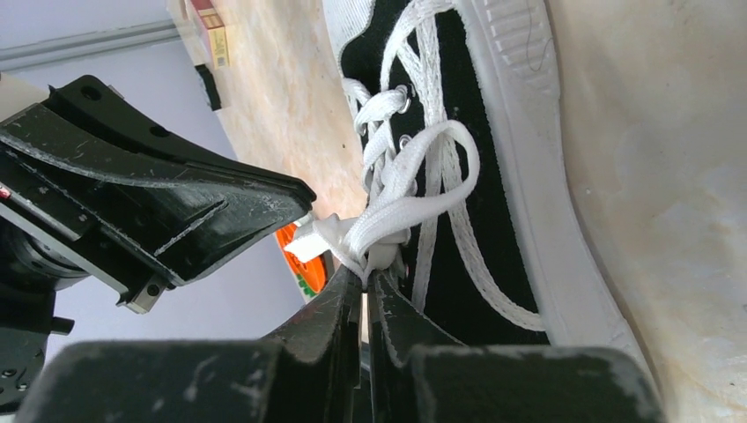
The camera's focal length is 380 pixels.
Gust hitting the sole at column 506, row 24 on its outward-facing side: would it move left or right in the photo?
Left
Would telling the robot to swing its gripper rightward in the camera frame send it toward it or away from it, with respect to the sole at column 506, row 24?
Toward it
